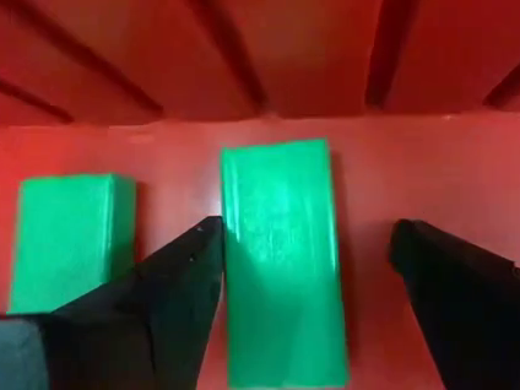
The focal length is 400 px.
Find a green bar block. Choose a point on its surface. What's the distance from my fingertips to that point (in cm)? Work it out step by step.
Where the fingertips would meet: at (321, 238), depth ≈ 10.9 cm
Green bar block: at (287, 328), depth ≈ 9.4 cm
Forward = object depth − fingertip depth = 9.4 − 10.9 = -1.5 cm
Right of the fingertips ≈ -0.9 cm
Down from the fingertips ≈ 1.9 cm
Total distance = √(forward² + right² + down²) = √((-1.5)² + (-0.9)² + 1.9²) = 2.6 cm
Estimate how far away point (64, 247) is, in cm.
10.6
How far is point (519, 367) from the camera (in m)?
0.062
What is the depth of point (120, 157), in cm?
12.3
